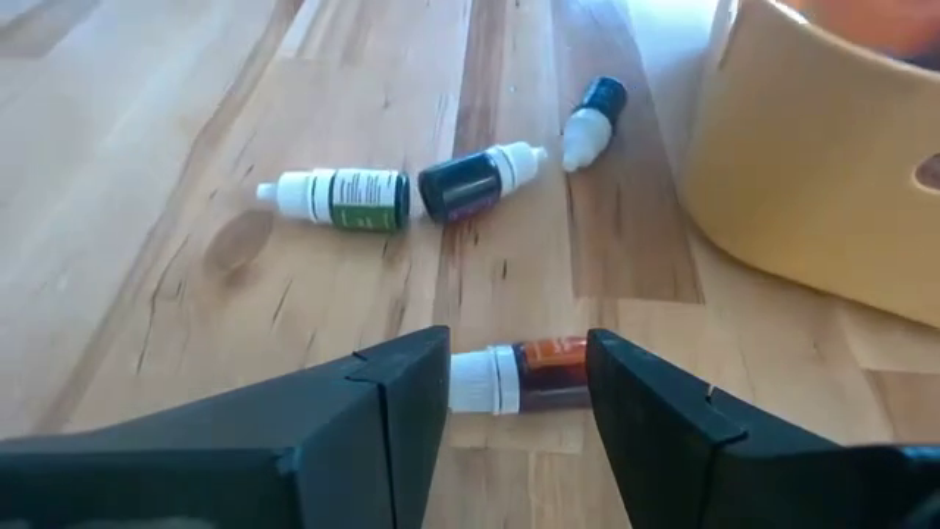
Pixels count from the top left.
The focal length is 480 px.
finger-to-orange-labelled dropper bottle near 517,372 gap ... 13 mm
